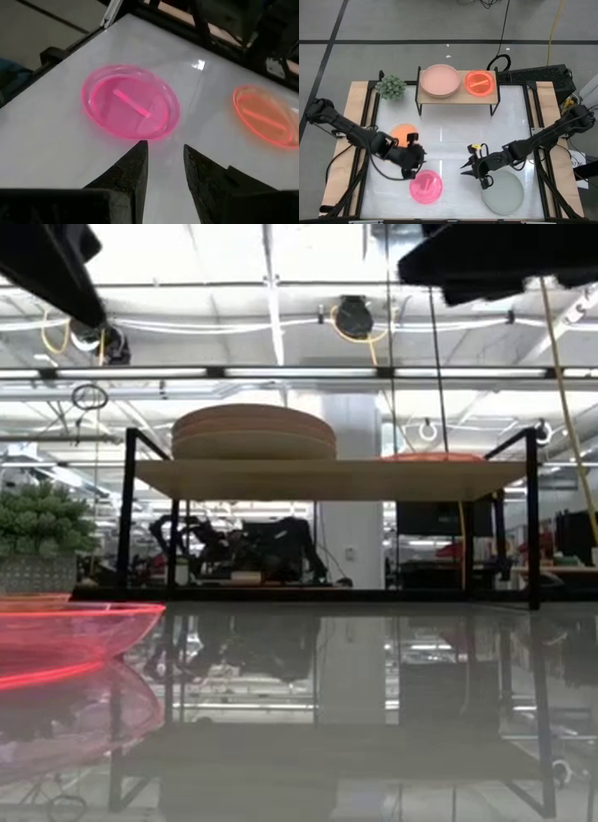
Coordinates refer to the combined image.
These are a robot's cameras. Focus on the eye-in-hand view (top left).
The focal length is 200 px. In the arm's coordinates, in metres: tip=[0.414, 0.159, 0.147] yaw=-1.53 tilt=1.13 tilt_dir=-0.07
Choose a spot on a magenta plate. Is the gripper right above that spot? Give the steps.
Magenta plate: pixel (129, 111)
Going straight down, the gripper lands at: (121, 220)
Error right in the picture: about -0.001 m
Error up in the picture: about 0.150 m
Picture right, in the arm's axes = (cos(yaw), sin(yaw)) = (cos(-1.53), sin(-1.53)) = (0.041, -0.999)
Picture up, in the arm's axes = (-sin(yaw), cos(yaw)) = (0.999, 0.041)
Move = error right * picture right + error up * picture up = -0.001 * (0.041, -0.999) + 0.150 * (0.999, 0.041) = (0.150, 0.007) m
Target = tip + move = (0.414, 0.159) + (0.150, 0.007) = (0.564, 0.166) m
Distance to move = sqrt(0.150^2 + 0.007^2) = 0.150 m
Lined up (within 0.02 m)? 0.150 >= 0.02, so no
